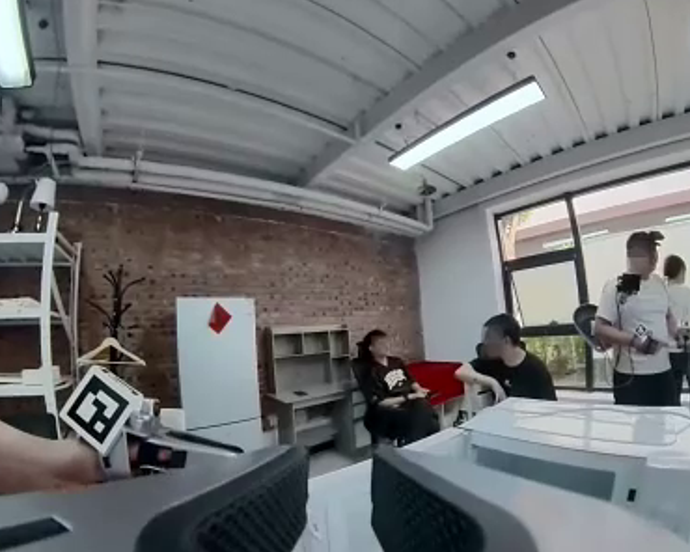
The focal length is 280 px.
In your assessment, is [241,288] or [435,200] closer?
[241,288]

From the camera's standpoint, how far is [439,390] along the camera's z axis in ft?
9.863

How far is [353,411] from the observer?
2514mm

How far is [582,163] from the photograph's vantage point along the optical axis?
2.372 metres

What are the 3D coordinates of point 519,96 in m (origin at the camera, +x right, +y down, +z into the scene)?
(1.063, -1.135, 1.460)

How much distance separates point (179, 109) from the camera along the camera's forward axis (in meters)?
1.858

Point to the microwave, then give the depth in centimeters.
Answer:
[584,454], 32.0 centimeters

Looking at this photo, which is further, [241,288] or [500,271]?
[500,271]

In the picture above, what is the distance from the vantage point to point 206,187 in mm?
2256

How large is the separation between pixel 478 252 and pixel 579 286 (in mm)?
1277

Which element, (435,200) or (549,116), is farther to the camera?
(435,200)

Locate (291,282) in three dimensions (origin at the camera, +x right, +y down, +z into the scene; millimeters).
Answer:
(-556, 63, 2916)

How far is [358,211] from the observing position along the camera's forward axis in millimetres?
3145

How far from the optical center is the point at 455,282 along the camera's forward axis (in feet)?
12.072

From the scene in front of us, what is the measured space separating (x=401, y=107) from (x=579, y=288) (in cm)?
268.8

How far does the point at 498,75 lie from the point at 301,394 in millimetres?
3076

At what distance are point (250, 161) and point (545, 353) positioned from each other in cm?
396.9

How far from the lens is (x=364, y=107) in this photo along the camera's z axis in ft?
6.919
